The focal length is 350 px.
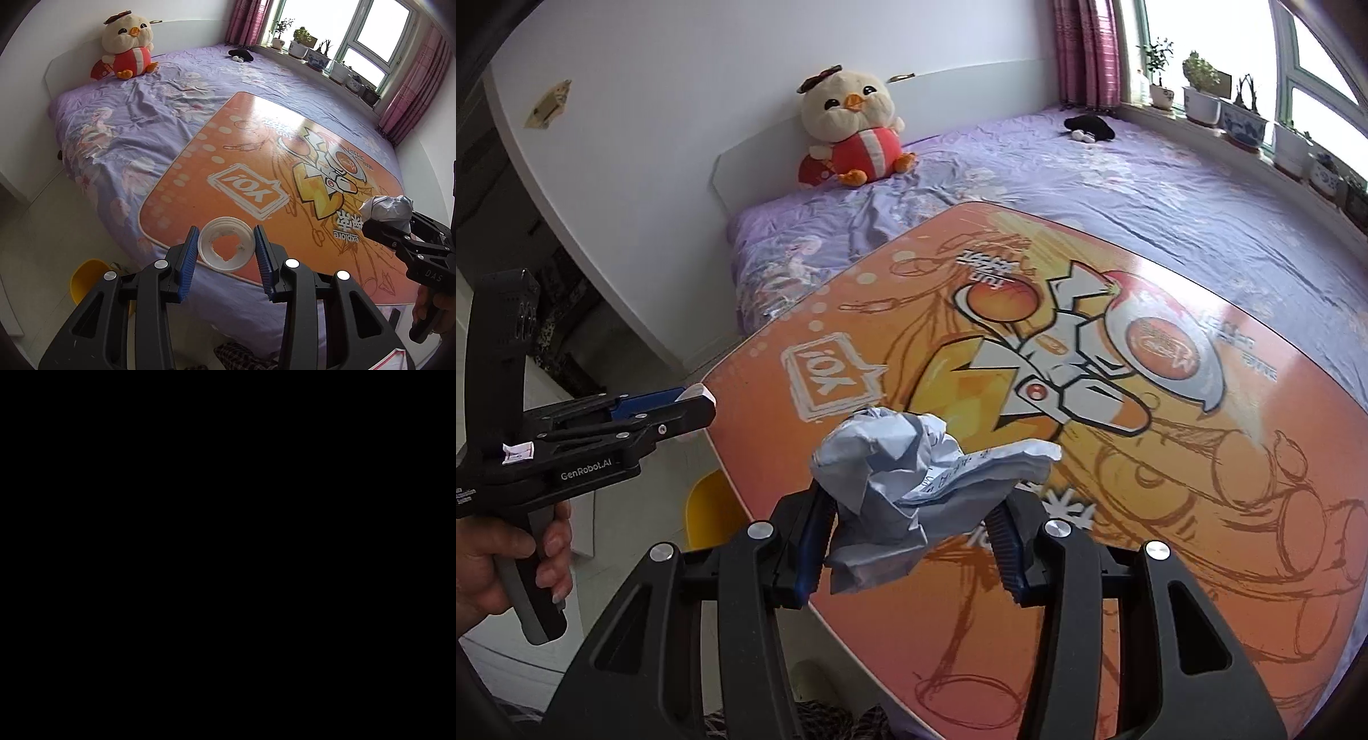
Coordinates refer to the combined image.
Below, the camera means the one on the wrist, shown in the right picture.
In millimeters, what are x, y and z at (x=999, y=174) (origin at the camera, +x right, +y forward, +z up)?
(277, 962, 643)

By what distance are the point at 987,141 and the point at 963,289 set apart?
51.20 inches

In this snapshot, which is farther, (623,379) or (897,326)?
(623,379)

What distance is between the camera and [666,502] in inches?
42.41

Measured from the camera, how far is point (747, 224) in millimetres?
997

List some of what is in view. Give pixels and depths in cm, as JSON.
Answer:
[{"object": "orange cartoon mat", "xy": [1197, 484], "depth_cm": 14.3}]

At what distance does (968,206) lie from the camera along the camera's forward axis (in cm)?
38.6

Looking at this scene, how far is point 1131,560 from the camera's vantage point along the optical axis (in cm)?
6.7

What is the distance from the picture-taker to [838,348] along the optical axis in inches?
10.44

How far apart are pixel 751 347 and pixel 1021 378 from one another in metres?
0.23

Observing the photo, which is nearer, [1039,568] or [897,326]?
[1039,568]

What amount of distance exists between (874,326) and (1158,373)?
0.701 ft

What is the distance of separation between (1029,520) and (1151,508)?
119mm

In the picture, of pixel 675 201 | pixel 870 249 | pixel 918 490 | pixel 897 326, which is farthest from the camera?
pixel 675 201

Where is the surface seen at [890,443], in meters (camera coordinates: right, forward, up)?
(-0.006, 0.093, -0.018)

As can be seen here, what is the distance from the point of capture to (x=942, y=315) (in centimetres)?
26.6

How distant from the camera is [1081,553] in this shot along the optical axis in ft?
0.21

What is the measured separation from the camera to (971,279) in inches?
11.38
